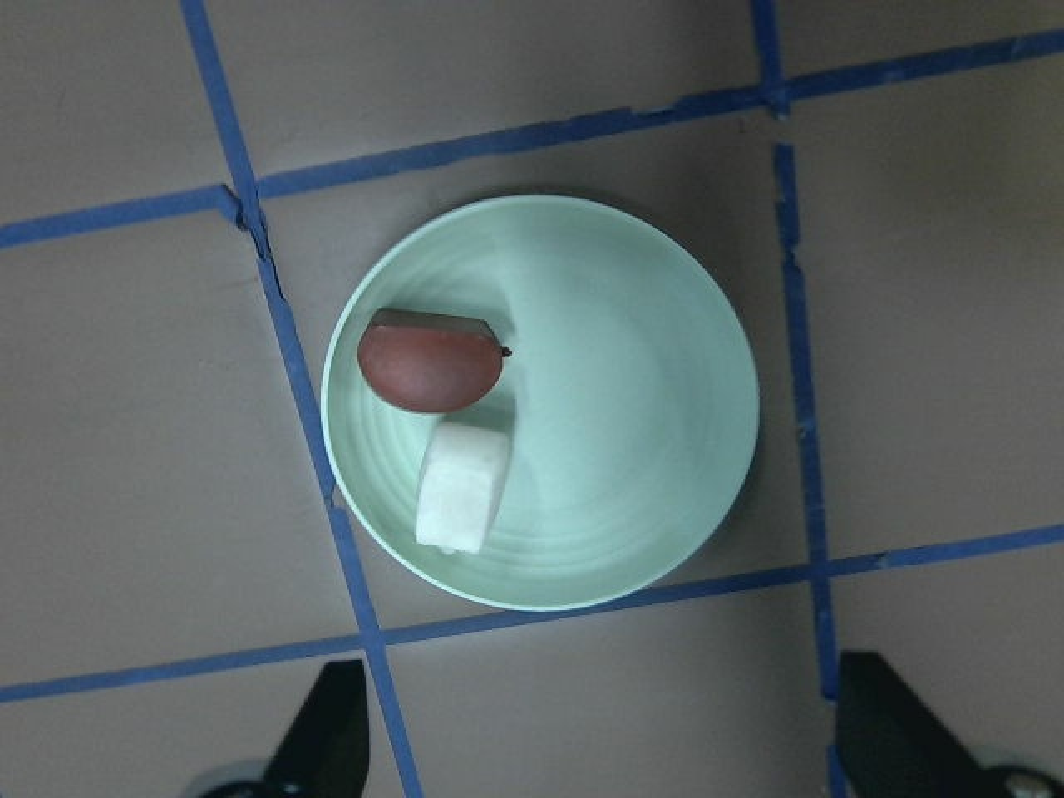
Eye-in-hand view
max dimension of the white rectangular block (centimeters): 6.1
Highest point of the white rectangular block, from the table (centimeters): 5.6
